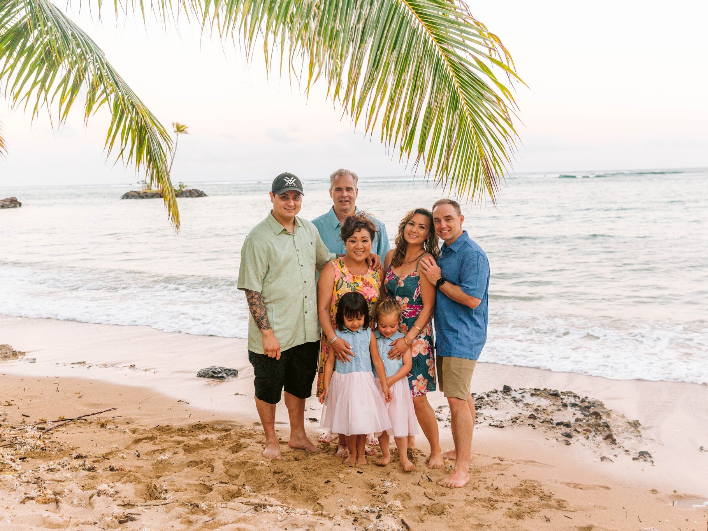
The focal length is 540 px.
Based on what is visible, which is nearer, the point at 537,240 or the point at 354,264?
the point at 354,264

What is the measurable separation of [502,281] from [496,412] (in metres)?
7.66

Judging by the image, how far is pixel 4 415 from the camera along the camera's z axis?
4.73 m

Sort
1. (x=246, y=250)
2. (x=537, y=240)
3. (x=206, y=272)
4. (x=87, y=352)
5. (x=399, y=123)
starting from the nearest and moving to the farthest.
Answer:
(x=399, y=123) < (x=246, y=250) < (x=87, y=352) < (x=206, y=272) < (x=537, y=240)

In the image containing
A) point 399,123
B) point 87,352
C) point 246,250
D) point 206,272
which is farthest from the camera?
point 206,272

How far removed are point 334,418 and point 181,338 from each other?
5107mm

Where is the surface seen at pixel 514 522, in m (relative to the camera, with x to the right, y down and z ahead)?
(0.97, 1.56, 3.27)

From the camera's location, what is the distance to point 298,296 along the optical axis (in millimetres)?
3944

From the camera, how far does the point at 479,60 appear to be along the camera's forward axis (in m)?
2.95

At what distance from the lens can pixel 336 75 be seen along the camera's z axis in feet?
11.0

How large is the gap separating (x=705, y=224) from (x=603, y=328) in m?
17.1

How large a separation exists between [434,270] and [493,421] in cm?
219

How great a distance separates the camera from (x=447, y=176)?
313 cm

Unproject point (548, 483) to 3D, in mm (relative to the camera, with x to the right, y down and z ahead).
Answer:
(1419, 1592, 3940)

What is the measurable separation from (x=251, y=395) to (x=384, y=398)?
2.40 m

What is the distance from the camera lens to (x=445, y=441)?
4.75 m

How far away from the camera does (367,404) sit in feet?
12.4

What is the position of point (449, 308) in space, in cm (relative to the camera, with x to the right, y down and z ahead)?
(69, 31, 387)

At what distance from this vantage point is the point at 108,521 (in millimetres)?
2898

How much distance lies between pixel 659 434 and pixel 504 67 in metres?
3.88

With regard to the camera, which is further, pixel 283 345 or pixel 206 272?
pixel 206 272

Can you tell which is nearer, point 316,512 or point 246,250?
point 316,512

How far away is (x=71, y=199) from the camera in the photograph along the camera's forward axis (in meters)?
67.9
